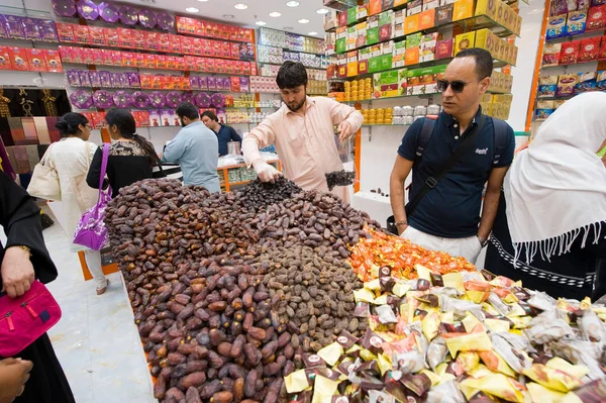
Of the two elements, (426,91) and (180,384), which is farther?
(426,91)

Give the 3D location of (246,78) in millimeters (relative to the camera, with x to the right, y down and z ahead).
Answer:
(-1399, -3075, 7184)

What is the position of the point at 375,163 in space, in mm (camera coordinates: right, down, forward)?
(1076, -572, 4289)

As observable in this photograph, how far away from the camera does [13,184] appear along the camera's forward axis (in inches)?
47.2

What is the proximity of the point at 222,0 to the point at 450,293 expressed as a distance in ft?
20.7

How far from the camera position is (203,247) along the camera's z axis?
1.31 metres

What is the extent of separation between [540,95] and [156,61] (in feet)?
22.6

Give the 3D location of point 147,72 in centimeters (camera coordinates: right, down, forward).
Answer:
(-320, -267, 595)

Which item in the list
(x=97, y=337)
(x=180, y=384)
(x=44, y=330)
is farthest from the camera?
(x=97, y=337)

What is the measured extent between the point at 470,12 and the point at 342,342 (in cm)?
310

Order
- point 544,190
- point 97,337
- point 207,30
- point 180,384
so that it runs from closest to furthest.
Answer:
point 180,384
point 544,190
point 97,337
point 207,30

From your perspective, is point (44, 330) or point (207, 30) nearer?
point (44, 330)

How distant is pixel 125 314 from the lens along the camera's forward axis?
2.76m

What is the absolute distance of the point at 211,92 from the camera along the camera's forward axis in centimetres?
672

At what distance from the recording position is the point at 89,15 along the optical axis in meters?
5.14

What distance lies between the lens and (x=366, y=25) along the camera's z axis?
3635 millimetres

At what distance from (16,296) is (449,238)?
6.79 ft

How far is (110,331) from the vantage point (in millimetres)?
2527

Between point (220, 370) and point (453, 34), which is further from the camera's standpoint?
point (453, 34)

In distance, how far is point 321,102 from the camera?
7.48 feet

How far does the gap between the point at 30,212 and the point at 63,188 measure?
1.94 m

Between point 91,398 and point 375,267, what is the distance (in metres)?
2.09

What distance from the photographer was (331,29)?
14.2 ft
